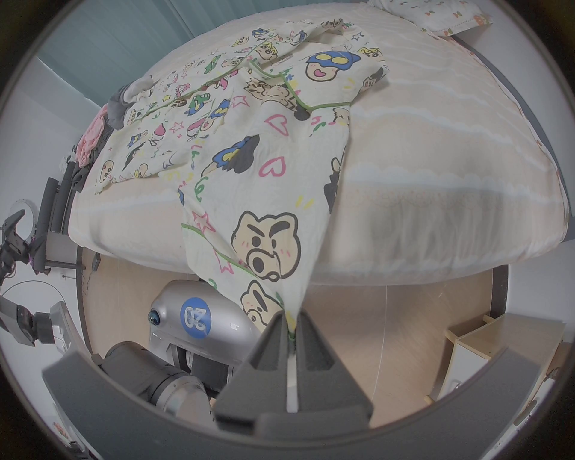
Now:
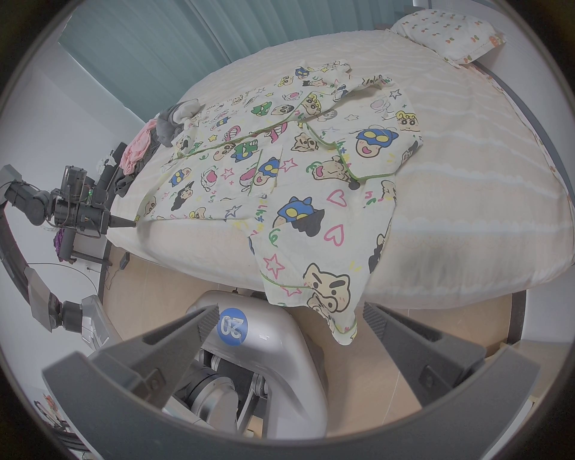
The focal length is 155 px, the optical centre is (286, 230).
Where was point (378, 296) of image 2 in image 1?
[345, 275]
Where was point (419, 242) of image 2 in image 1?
[396, 198]
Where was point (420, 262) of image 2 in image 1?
[400, 225]
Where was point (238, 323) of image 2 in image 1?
[201, 313]
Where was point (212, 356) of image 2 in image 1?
[185, 351]
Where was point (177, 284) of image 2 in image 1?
[148, 279]
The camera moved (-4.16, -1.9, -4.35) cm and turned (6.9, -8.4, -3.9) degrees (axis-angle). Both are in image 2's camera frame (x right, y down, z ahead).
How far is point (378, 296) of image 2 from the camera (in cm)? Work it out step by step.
Match in image 1: (345, 275)
Lens distortion: too large to triangulate
Depth: about 15.1 cm
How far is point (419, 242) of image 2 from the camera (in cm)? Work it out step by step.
Match in image 1: (396, 198)
Lens distortion: too large to triangulate
Depth: about 13.4 cm
